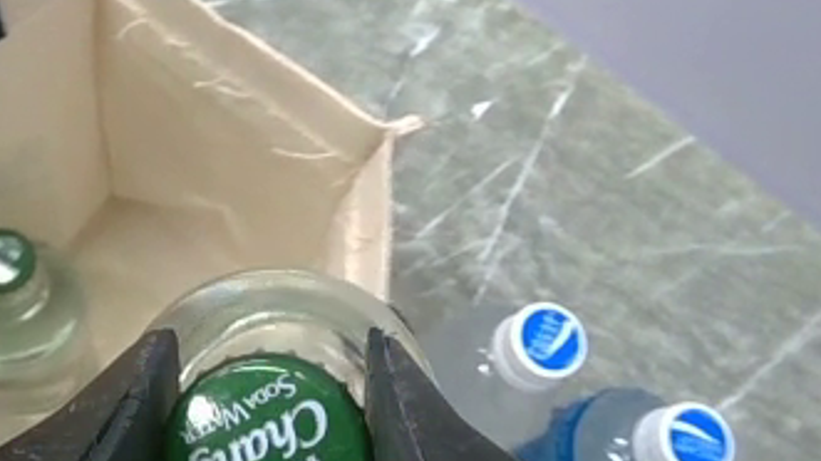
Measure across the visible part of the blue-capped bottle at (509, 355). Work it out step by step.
True size ~ 5.4 cm
Opposite edges: (476, 305), (549, 414)
Size in the image = sqrt((549 - 476)**2 + (414 - 305)**2) = 131 px
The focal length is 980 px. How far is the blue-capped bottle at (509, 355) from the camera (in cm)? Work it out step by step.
Distance from the camera = focal length * true size / size in the image = 980 * 5.4 / 131 = 40.4 cm
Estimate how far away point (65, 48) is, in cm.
38.3
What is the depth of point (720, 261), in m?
0.636
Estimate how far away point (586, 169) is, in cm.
64.5
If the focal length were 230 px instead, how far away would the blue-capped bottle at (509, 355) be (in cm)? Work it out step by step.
Distance from the camera = focal length * true size / size in the image = 230 * 5.4 / 131 = 9.5 cm
